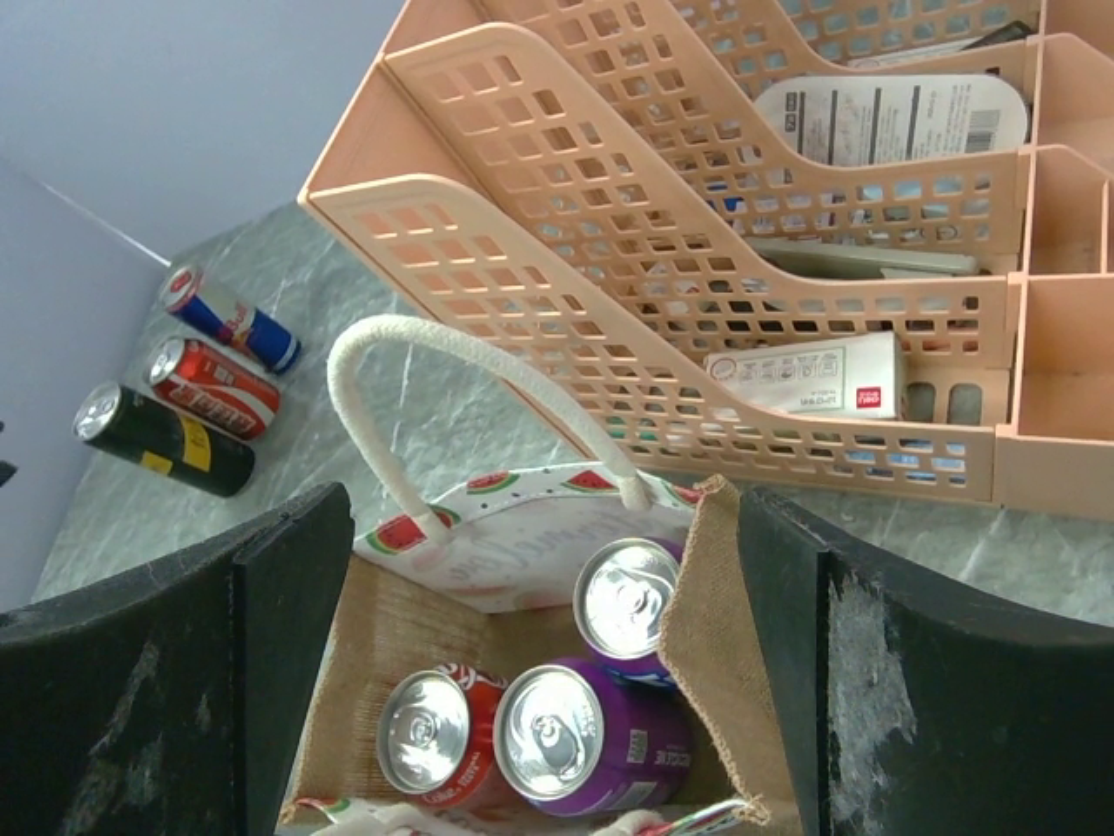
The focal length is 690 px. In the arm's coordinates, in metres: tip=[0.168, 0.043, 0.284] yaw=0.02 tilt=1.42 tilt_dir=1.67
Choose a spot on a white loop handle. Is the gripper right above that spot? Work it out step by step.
White loop handle: pixel (376, 330)
Where the gripper would land: (807, 675)
Error right in the picture ≈ -0.087 m
Error up in the picture ≈ 0.089 m
Picture right, in the arm's axes = (cos(yaw), sin(yaw)) = (cos(0.02), sin(0.02)) = (1.000, 0.020)
Picture up, in the arm's axes = (-sin(yaw), cos(yaw)) = (-0.020, 1.000)
Move = error right × picture right + error up × picture up = -0.087 × (1.000, 0.020) + 0.089 × (-0.020, 1.000) = (-0.089, 0.087) m
New position = tip + move = (0.168, 0.043) + (-0.089, 0.087) = (0.079, 0.130) m
Distance to move = √((-0.089)² + 0.087²) = 0.124 m
Lined up (within 0.02 m)? 0.124 ≥ 0.02, so no
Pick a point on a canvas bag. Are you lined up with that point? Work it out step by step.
Canvas bag: pixel (427, 596)
Where the gripper would land: (807, 675)
Error right in the picture ≈ -0.192 m
Error up in the picture ≈ 0.046 m
Picture right, in the arm's axes = (cos(yaw), sin(yaw)) = (cos(0.02), sin(0.02)) = (1.000, 0.020)
Picture up, in the arm's axes = (-sin(yaw), cos(yaw)) = (-0.020, 1.000)
Move = error right × picture right + error up × picture up = -0.192 × (1.000, 0.020) + 0.046 × (-0.020, 1.000) = (-0.193, 0.042) m
New position = tip + move = (0.168, 0.043) + (-0.193, 0.042) = (-0.025, 0.085) m
Distance to move = √((-0.193)² + 0.042²) = 0.198 m
Lined up (within 0.02 m)? 0.198 ≥ 0.02, so no
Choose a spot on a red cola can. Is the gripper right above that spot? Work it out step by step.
Red cola can: pixel (436, 749)
Where the gripper would land: (807, 675)
Error right in the picture ≈ -0.151 m
Error up in the picture ≈ -0.038 m
Picture right, in the arm's axes = (cos(yaw), sin(yaw)) = (cos(0.02), sin(0.02)) = (1.000, 0.020)
Picture up, in the arm's axes = (-sin(yaw), cos(yaw)) = (-0.020, 1.000)
Move = error right × picture right + error up × picture up = -0.151 × (1.000, 0.020) + (-0.038) × (-0.020, 1.000) = (-0.150, -0.041) m
New position = tip + move = (0.168, 0.043) + (-0.150, -0.041) = (0.018, 0.002) m
Distance to move = √((-0.150)² + (-0.041)²) = 0.156 m
Lined up (within 0.02 m)? 0.156 ≥ 0.02, so no
